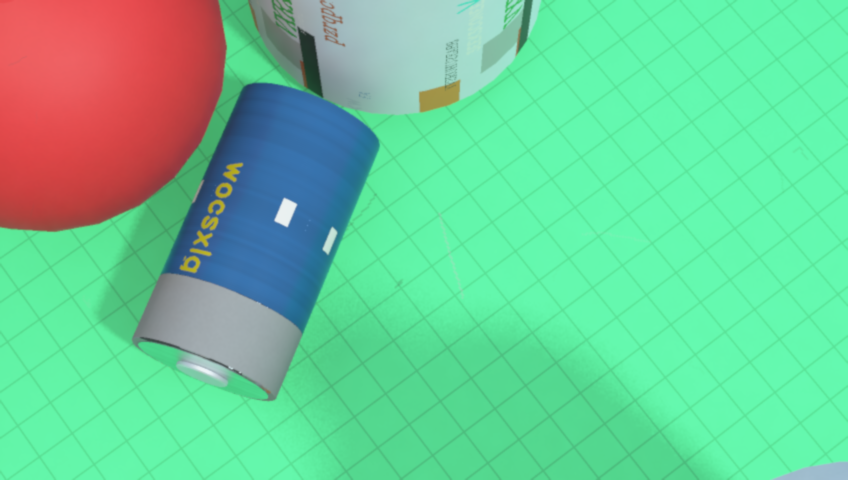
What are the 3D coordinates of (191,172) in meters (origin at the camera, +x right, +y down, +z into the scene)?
(-0.053, -0.015, 0.411)

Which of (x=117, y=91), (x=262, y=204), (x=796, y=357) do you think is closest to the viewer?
(x=117, y=91)

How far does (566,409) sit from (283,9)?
0.350 feet

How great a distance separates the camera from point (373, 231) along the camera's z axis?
407 millimetres

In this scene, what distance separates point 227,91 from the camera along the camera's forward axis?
0.416m

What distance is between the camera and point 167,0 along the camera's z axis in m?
0.358

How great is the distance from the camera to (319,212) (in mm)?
379

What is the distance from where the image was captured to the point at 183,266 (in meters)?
0.374

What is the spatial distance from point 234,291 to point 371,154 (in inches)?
1.79

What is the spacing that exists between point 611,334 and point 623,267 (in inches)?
0.62

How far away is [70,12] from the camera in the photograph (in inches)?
13.64

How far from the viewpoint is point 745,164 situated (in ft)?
1.350

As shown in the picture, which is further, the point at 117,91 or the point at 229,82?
the point at 229,82

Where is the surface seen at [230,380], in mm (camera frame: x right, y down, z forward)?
(-41, 30, 379)

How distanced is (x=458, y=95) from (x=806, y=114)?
0.081m

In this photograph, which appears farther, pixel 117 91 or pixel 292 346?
pixel 292 346

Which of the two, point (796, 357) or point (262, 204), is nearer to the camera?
point (262, 204)

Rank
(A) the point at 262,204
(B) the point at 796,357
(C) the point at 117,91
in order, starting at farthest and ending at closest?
(B) the point at 796,357
(A) the point at 262,204
(C) the point at 117,91

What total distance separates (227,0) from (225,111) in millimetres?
28

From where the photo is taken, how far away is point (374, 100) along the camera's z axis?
40.1 centimetres

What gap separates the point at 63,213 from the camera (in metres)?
0.367

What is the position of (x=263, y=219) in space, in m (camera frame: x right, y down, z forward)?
(-0.033, -0.004, 0.373)
